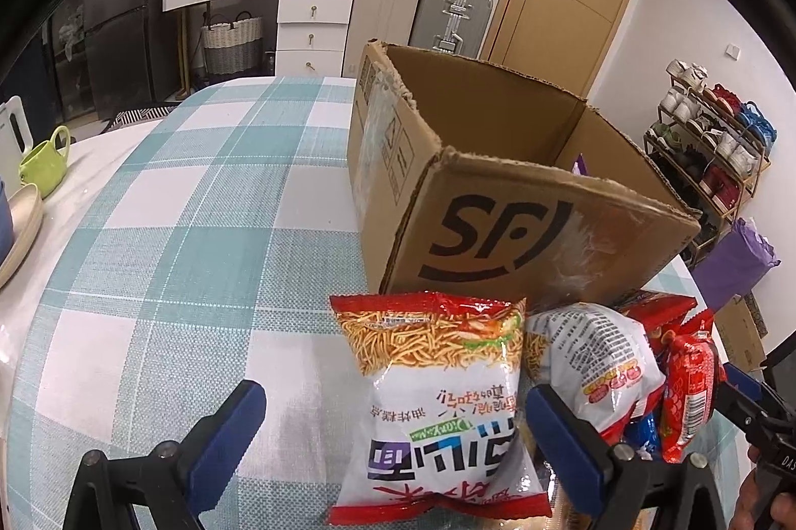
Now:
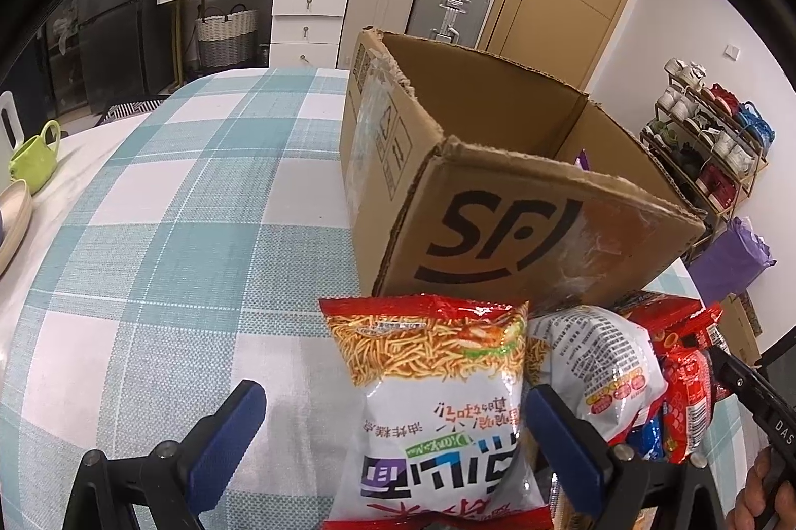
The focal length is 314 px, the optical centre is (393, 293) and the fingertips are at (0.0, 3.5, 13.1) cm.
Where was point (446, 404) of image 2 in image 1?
[448, 391]
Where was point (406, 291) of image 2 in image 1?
[410, 289]
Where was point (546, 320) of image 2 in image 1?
[544, 316]
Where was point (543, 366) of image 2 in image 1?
[543, 361]
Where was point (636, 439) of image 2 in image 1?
[633, 429]
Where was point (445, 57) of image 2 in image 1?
[447, 68]
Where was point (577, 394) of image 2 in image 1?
[575, 386]
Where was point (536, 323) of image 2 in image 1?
[534, 319]
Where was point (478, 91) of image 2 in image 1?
[479, 101]
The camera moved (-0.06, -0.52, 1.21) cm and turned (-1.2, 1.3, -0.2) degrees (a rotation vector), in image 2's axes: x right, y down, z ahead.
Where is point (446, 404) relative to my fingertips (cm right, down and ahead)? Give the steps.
In image 1: (448, 391)
Lens distortion: too large to triangulate
Estimated depth ≈ 11.1 cm
Right of the camera ≈ 2.0 cm
Down from the camera ≈ 4.2 cm
Offset = (right, down, depth) - fingertips = (2.0, 4.2, 11.1) - (0.0, 3.5, 13.1) = (2.0, 0.7, -2.0) cm
Would the fingertips close on that exact spot? maybe
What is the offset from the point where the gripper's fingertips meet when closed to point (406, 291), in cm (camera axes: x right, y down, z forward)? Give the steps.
In image 1: (410, 289)
Lens distortion: small
Without the rotation = (410, 289) rotated by (1.2, -1.3, 0.2) degrees = (403, 282)
Parallax in y = 282 - 291 = -9 px, too small to triangulate
Estimated depth ≈ 14.7 cm
Right of the camera = (x - centre x) × depth / focal length = (406 - 393) × 14.7 / 314 = 0.6 cm
Down from the camera = (y - centre y) × depth / focal length = (291 - 293) × 14.7 / 314 = -0.1 cm
Offset = (right, down, depth) - fingertips = (0.6, -0.1, 14.7) - (0.0, 3.5, 13.1) = (0.6, -3.6, 1.6) cm
Would the fingertips close on that exact spot? no
